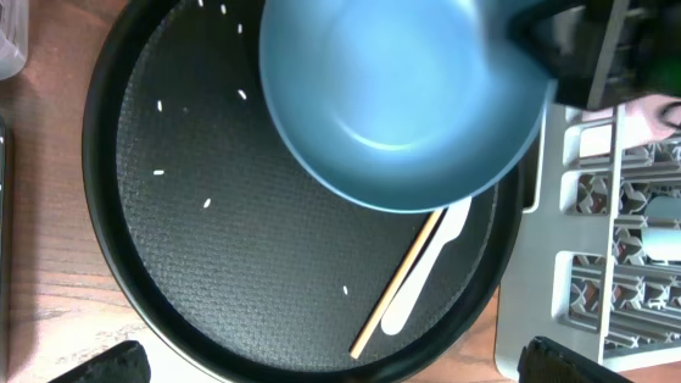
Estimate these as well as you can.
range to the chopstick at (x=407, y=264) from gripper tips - 25.4 cm
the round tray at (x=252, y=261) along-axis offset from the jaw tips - 17.6 cm
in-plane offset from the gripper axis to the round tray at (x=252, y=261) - left: 6.0 cm and down: 8.2 cm
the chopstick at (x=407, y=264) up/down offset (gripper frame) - down: 11.2 cm
